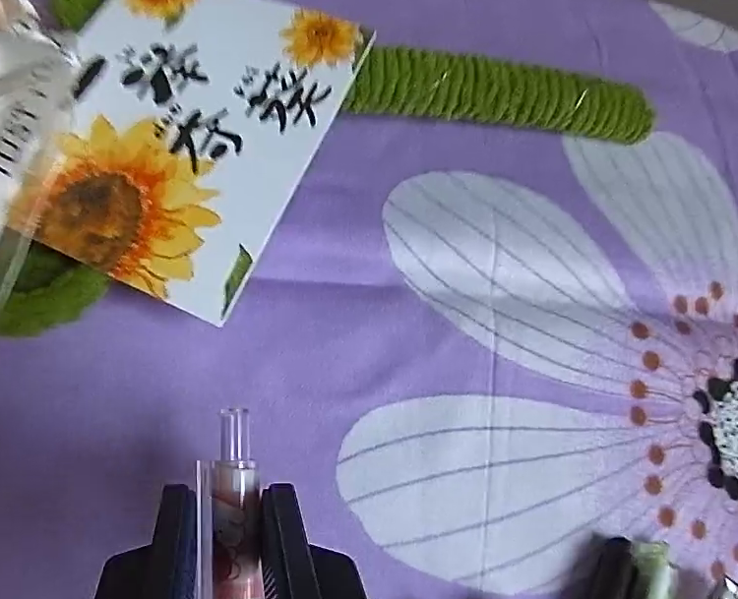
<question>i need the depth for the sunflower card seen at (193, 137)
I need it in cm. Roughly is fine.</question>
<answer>16 cm.</answer>
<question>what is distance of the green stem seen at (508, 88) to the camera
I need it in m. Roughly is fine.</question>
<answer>0.19 m.</answer>
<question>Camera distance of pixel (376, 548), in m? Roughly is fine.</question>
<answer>0.14 m.</answer>
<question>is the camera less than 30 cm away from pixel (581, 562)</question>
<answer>Yep.</answer>
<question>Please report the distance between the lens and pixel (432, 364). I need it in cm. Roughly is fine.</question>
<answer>17 cm.</answer>
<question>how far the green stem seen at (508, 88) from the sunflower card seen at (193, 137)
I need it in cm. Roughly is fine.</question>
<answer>10 cm.</answer>
